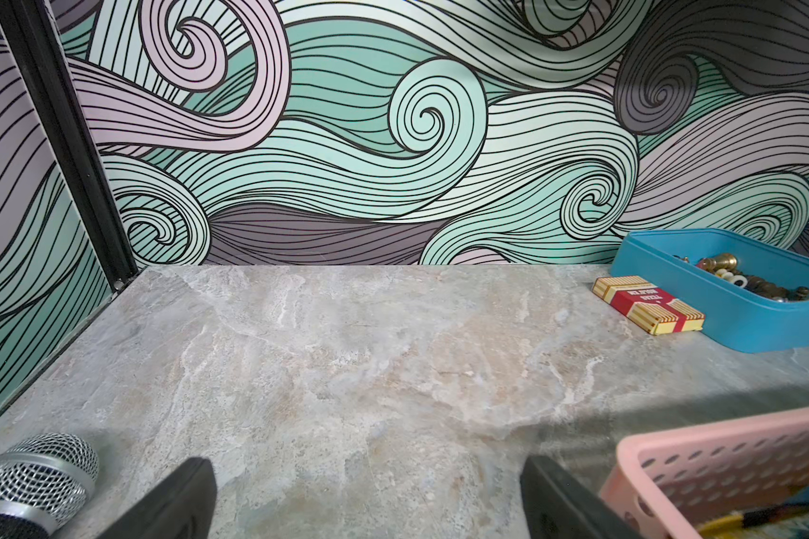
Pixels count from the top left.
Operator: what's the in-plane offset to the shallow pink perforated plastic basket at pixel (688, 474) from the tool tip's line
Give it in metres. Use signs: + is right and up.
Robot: (0.179, -0.077)
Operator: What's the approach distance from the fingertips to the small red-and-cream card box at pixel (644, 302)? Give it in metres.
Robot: 0.278
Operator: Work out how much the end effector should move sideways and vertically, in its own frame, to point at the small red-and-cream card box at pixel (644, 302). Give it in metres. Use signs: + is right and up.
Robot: (0.338, -0.099)
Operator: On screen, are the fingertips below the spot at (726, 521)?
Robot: no
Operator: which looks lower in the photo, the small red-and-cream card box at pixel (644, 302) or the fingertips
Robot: the fingertips
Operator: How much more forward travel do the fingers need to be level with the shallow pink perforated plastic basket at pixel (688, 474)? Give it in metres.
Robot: 0.053
